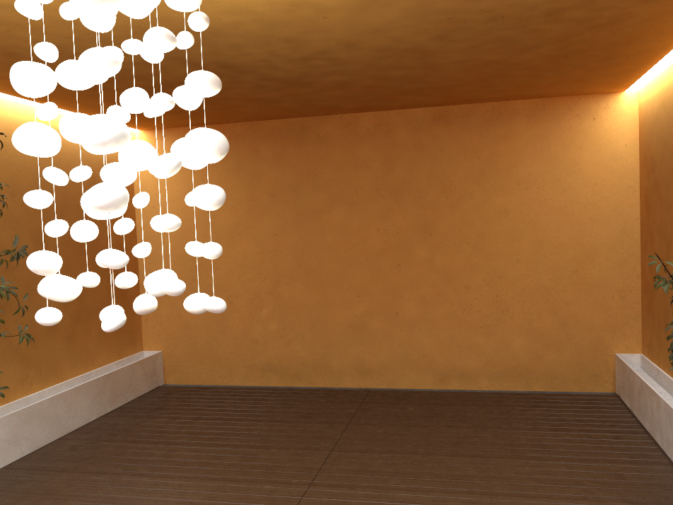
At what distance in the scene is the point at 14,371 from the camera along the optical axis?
5.39 meters

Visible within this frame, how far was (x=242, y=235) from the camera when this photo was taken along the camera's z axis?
7125 millimetres

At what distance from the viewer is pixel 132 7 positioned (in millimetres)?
2379

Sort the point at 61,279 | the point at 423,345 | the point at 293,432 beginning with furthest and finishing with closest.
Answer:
the point at 423,345, the point at 293,432, the point at 61,279

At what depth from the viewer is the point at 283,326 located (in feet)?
23.2

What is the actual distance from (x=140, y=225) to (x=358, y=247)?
2.62m

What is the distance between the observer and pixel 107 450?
16.9ft

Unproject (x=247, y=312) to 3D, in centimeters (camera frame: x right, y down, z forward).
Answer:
(-102, 69, 716)

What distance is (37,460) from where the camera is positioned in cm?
501

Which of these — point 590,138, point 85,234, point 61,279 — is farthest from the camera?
point 590,138

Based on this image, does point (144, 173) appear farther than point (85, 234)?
Yes

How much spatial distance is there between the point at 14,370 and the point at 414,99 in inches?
174

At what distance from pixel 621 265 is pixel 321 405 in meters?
3.31

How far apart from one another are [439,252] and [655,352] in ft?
7.37

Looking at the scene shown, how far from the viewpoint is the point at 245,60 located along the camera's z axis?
14.8 ft

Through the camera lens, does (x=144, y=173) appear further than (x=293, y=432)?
Yes

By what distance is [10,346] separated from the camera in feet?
17.6

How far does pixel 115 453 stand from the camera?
5091mm

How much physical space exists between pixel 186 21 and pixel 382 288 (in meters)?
3.86

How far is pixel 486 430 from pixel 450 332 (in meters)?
1.51

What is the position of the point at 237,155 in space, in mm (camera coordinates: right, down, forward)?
(-1122, -1089, 7092)

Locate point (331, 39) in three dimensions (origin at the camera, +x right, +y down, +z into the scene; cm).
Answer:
(-3, -138, 408)

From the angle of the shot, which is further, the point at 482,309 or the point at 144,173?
the point at 144,173
